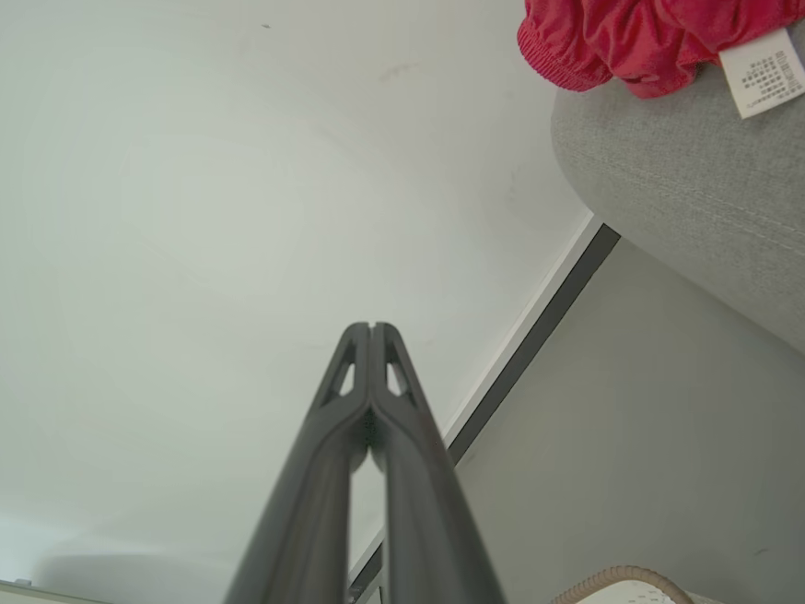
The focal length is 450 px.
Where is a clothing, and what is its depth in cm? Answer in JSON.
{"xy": [637, 12], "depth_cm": 21.0}
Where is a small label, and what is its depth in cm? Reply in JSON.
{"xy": [768, 79], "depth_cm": 18.0}
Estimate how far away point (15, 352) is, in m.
0.70
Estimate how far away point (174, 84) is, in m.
0.55
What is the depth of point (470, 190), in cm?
65.5
